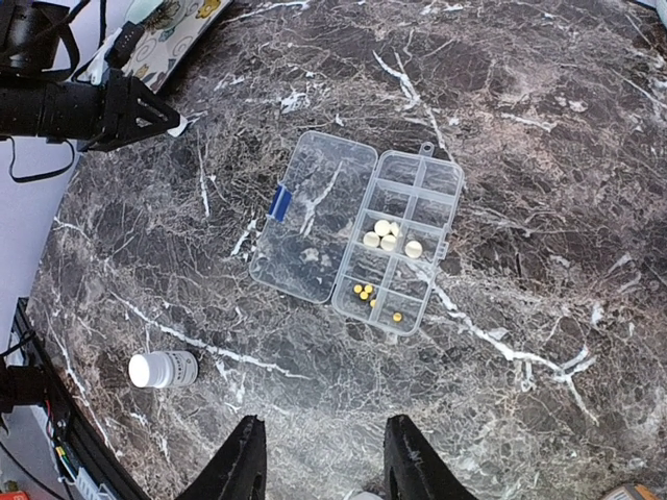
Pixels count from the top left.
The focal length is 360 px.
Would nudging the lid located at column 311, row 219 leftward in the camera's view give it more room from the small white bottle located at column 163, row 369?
No
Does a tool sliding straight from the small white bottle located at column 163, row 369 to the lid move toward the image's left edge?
No
